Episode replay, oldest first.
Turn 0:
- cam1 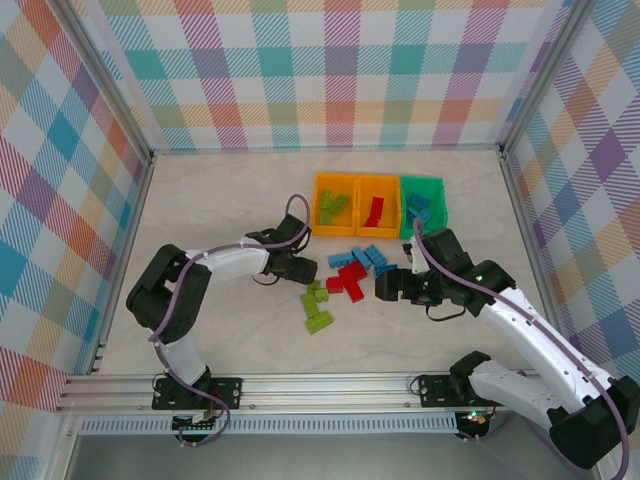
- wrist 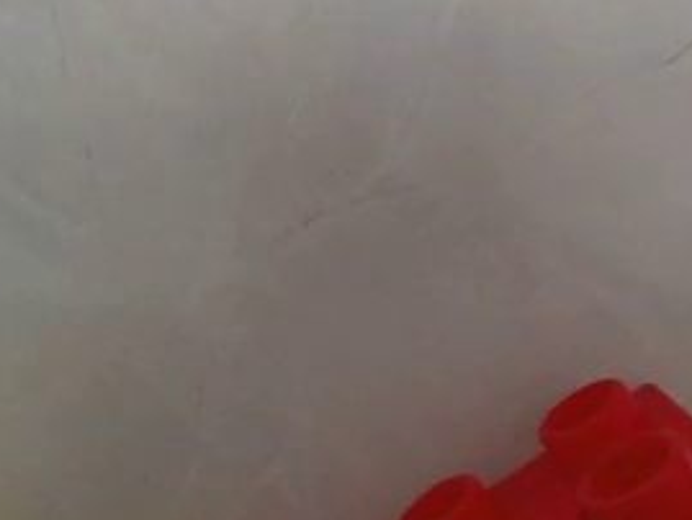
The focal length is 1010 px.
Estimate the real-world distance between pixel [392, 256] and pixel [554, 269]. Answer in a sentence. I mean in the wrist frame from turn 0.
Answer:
A straight line from pixel [392, 256] to pixel [554, 269] would be 1.6 centimeters long.
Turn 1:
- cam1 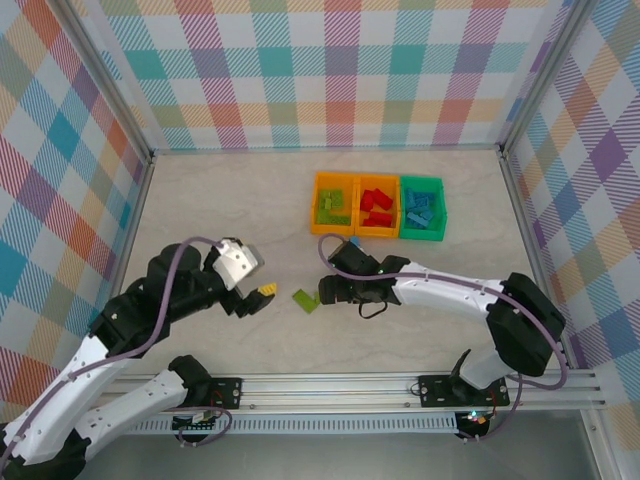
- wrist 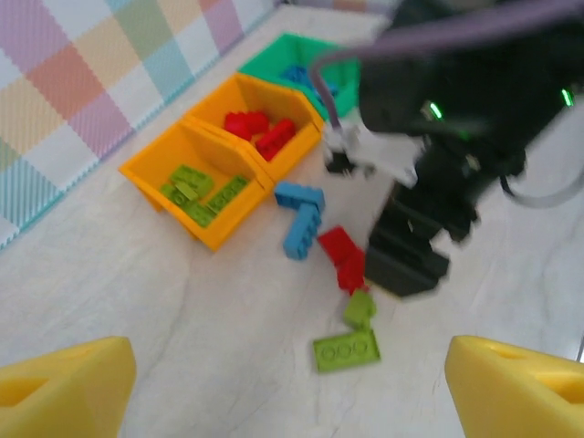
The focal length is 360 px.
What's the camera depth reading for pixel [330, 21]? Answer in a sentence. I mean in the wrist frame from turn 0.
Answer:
Measured from the camera, pixel [330, 21] is 9.5 centimeters away.
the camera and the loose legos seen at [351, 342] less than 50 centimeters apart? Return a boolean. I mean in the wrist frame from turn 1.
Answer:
true
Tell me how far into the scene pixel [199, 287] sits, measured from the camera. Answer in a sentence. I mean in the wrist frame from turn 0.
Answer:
Seen from the camera, pixel [199, 287] lies at a depth of 9.9 centimeters.
